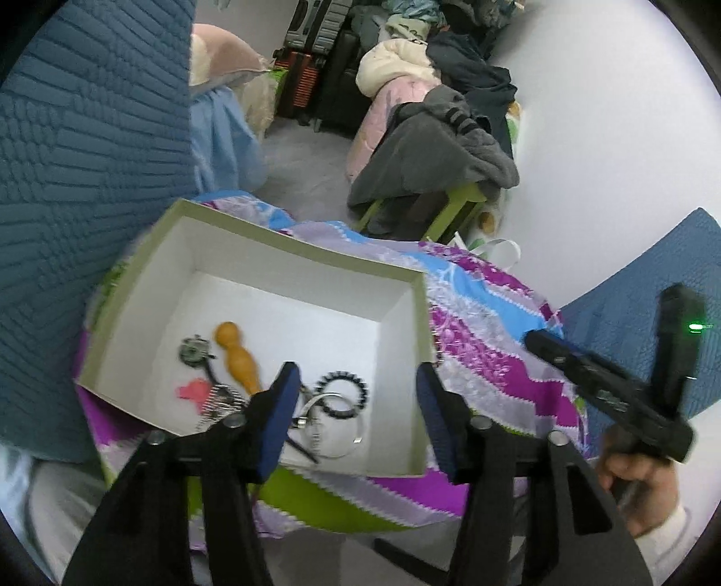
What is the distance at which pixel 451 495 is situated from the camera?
247mm

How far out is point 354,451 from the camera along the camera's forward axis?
0.247m

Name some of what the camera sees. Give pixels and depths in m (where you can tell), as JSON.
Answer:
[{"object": "dark round brooch", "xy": [196, 354], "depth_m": 0.233}, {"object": "silver hoop", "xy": [334, 433]}, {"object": "bead chain", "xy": [221, 404]}, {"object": "black spiral hair tie", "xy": [343, 392]}]

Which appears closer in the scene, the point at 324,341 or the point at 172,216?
the point at 172,216

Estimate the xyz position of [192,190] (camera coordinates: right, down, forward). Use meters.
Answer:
(-0.210, -0.136, 0.290)

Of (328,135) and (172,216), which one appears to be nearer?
(172,216)

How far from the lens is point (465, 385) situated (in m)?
0.338

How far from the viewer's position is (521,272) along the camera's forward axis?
740 mm

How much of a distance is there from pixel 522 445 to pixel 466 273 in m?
0.445

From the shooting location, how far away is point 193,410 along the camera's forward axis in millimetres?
210

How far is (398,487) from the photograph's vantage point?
236 mm

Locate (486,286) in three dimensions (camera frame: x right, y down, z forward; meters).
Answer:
(0.228, -0.020, 0.452)

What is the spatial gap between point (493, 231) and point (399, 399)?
0.808 metres

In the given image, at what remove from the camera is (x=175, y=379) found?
216mm

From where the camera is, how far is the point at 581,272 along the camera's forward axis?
51.6 cm

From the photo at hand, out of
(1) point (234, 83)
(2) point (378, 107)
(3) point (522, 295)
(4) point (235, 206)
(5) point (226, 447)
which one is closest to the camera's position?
(5) point (226, 447)

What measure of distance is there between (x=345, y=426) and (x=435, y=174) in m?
0.627

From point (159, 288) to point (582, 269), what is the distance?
80.1 centimetres
